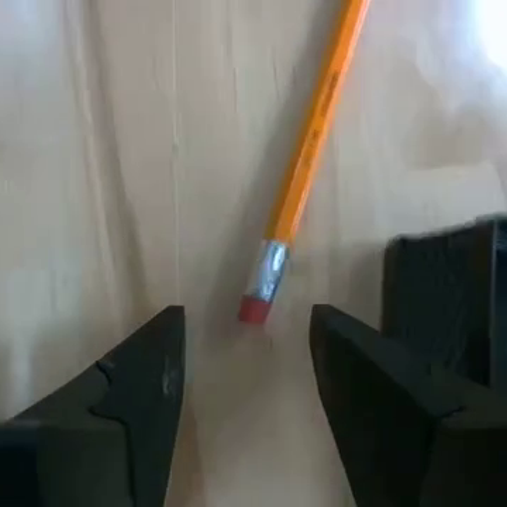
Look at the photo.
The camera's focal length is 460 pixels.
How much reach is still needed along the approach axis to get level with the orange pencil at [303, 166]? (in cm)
That'd be 1.9 centimeters.
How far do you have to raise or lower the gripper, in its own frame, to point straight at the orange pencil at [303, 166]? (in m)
Go 0.036 meters up.
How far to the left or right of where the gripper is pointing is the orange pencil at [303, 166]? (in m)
I'd say 0.012 meters to the right.
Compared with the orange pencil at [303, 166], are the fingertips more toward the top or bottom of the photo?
The fingertips are closer to the bottom edge than the orange pencil at [303, 166].
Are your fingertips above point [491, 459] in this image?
Yes.
